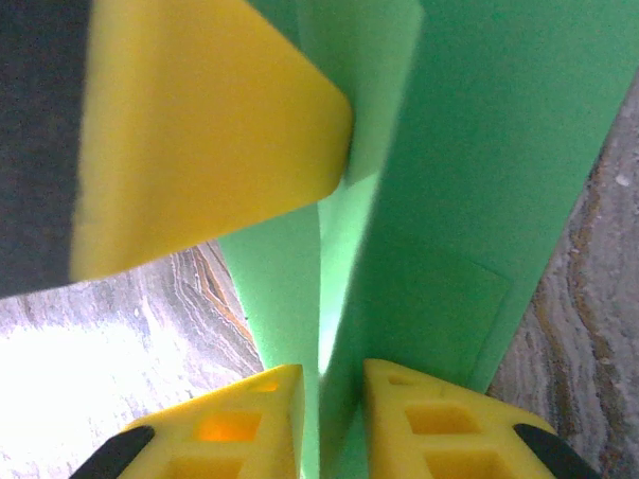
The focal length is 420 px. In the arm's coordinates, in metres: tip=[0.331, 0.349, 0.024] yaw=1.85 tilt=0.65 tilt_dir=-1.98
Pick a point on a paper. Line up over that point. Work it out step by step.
Paper: at (498, 129)
Where the gripper would land: (334, 381)
Offset right in the picture ≈ 0.035 m
Offset up in the picture ≈ 0.053 m
Picture right, in the arm's axes = (cos(yaw), sin(yaw)) = (cos(1.85), sin(1.85)) = (-0.276, 0.961)
Picture up, in the arm's axes = (-sin(yaw), cos(yaw)) = (-0.961, -0.276)
Move = offset right × picture right + offset up × picture up = 0.035 × (-0.276, 0.961) + 0.053 × (-0.961, -0.276) = (-0.061, 0.019) m
Target = tip + move = (0.331, 0.349) + (-0.061, 0.019) = (0.270, 0.368) m
Length of the move = √((-0.061)² + 0.019²) = 0.064 m
Lined up to begin with (within 0.02 m)? 0.064 ≥ 0.02, so no
